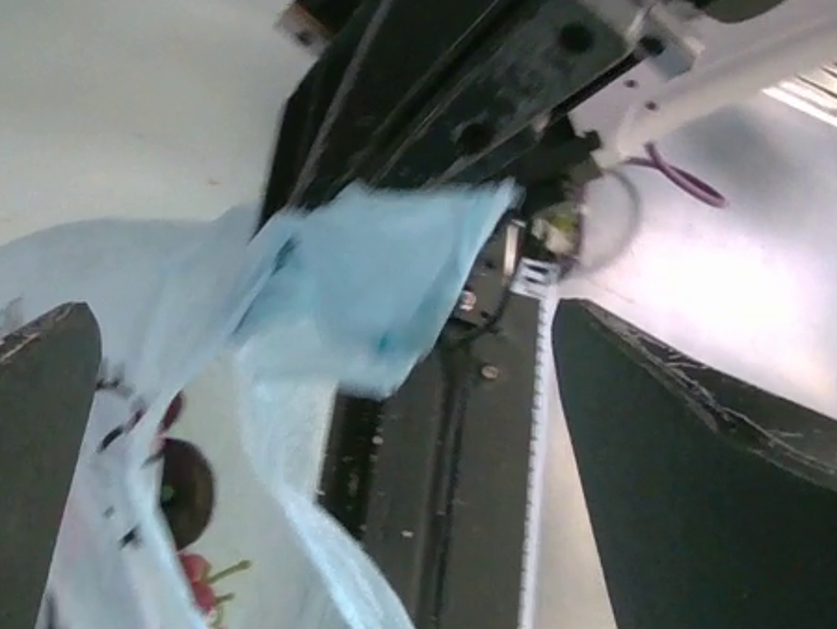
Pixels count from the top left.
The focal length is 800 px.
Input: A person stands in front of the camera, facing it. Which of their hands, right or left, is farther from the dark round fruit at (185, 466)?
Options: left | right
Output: left
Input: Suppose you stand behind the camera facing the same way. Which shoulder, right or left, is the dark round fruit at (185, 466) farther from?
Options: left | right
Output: right
